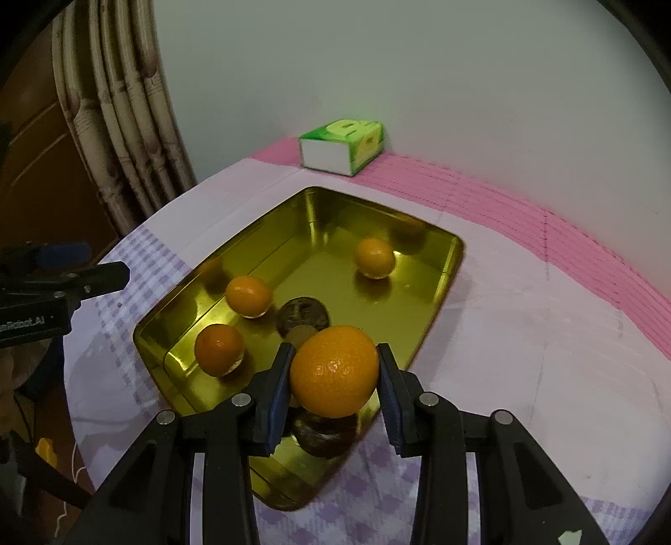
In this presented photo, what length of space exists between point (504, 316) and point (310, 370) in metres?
0.20

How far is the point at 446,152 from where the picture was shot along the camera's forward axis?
1.217ft

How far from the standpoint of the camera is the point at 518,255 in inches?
9.86

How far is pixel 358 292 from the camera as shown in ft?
0.75

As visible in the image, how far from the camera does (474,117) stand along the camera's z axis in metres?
0.30

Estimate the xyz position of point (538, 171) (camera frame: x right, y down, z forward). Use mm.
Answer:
(323, -179, 283)

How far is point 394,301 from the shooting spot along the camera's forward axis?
0.22 metres

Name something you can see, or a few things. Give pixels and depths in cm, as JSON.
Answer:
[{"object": "gold metal tray", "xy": [445, 289], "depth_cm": 17.7}, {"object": "orange tangerine", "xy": [334, 371], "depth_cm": 9.5}]

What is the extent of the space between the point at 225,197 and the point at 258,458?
36.1 cm

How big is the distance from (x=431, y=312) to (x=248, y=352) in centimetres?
15.8

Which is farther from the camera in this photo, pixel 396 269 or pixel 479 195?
pixel 479 195

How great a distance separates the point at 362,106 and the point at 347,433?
19.64 inches

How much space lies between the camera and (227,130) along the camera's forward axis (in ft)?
2.15

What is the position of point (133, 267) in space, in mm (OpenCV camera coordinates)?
(-279, -24, 281)

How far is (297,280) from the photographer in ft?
0.80

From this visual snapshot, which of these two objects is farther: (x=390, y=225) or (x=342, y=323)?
(x=390, y=225)

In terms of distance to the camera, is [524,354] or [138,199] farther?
[138,199]

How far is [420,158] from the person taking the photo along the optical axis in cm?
40.8
